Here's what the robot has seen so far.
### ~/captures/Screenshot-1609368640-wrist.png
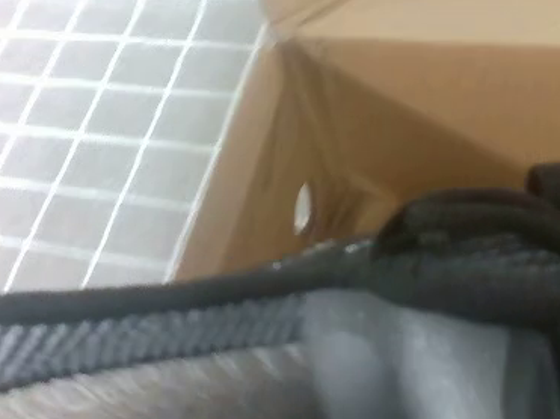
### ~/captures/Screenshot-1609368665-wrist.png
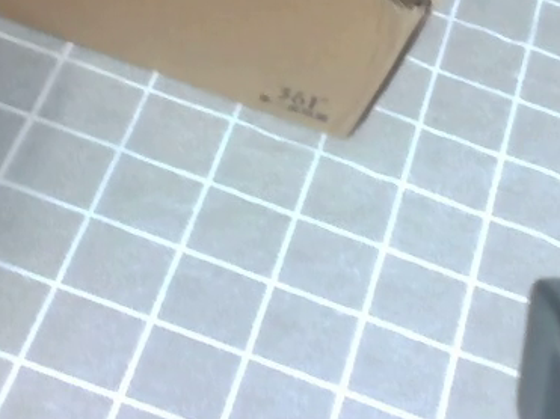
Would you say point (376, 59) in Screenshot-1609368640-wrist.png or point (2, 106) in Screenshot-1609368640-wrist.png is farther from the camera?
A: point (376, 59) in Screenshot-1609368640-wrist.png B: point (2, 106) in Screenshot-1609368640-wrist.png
B
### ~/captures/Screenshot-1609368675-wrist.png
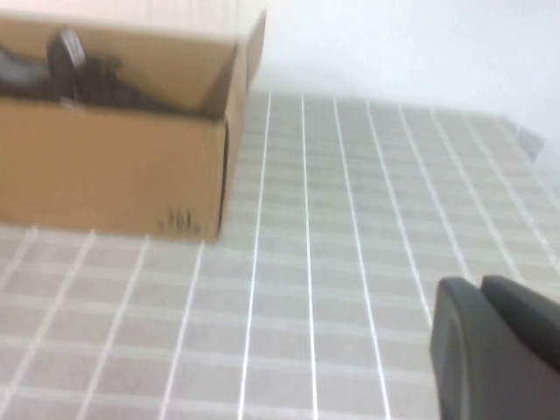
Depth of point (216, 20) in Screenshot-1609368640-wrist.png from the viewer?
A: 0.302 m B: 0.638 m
B
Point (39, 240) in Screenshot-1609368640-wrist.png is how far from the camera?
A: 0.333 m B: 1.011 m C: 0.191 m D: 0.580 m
D
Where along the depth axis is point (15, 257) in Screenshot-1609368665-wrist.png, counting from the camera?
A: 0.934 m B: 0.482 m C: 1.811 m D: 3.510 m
B
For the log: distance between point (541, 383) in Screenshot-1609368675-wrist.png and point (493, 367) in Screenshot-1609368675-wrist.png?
0.007 m
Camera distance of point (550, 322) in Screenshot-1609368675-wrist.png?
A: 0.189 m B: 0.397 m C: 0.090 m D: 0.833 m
C
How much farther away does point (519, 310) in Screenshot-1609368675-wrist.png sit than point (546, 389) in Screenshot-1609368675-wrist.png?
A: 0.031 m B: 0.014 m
A
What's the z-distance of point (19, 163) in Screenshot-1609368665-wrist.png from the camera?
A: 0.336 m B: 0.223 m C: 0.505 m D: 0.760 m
C
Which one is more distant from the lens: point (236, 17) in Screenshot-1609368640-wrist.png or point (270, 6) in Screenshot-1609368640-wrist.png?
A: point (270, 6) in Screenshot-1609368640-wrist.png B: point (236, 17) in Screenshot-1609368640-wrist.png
B
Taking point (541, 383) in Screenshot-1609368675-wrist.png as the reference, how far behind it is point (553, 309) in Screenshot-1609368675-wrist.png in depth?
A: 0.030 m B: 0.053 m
A
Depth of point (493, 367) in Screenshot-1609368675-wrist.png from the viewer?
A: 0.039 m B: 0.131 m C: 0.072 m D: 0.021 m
C
